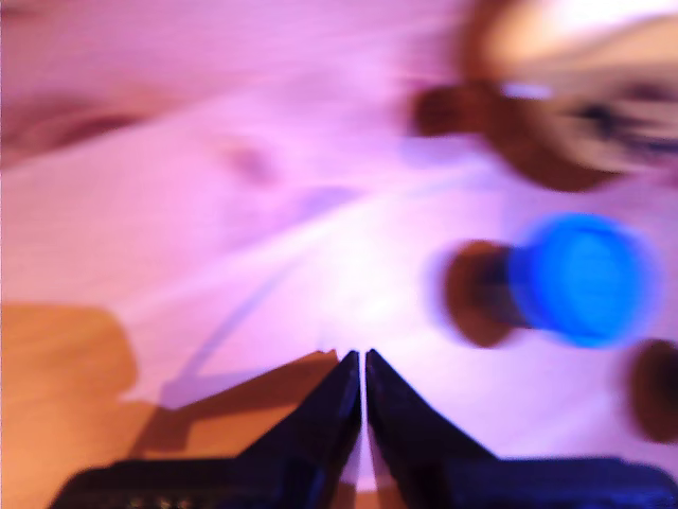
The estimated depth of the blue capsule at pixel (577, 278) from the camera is 132 mm.
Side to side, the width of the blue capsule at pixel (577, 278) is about 37 mm.
